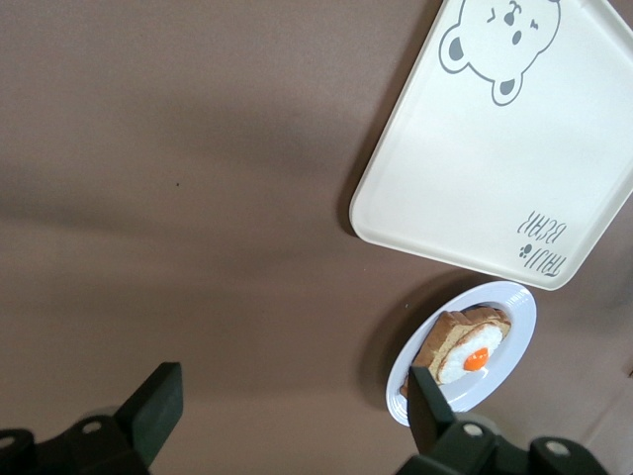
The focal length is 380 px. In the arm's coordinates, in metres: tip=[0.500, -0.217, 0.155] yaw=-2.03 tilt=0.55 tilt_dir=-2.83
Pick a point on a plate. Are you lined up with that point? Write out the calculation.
Plate: at (514, 345)
Going straight down, the gripper lands at: (223, 237)
Offset right in the image ≈ 0.342 m
Offset up in the image ≈ -0.219 m
Image right, in the arm's axes = (cos(yaw), sin(yaw)) = (cos(-2.03), sin(-2.03)) = (-0.443, -0.896)
Image up, in the arm's axes = (-sin(yaw), cos(yaw)) = (0.896, -0.443)
Move = offset right × image right + offset up × image up = 0.342 × (-0.443, -0.896) + (-0.219) × (0.896, -0.443) = (-0.348, -0.209) m
Goal = tip + move = (0.500, -0.217) + (-0.348, -0.209) = (0.152, -0.426) m
Distance to move = √((-0.348)² + (-0.209)²) = 0.406 m
Lined up (within 0.02 m)? 0.406 ≥ 0.02, so no
